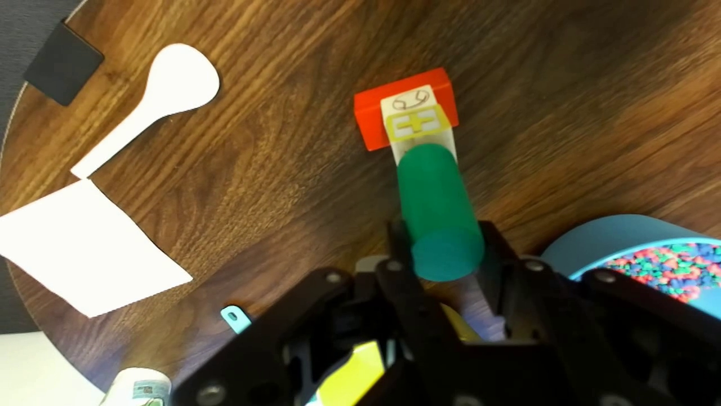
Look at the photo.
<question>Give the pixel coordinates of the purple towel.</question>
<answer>I don't see the purple towel anywhere in the frame.</answer>
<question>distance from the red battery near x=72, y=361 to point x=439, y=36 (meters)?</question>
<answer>I don't see any red battery in this image.</answer>
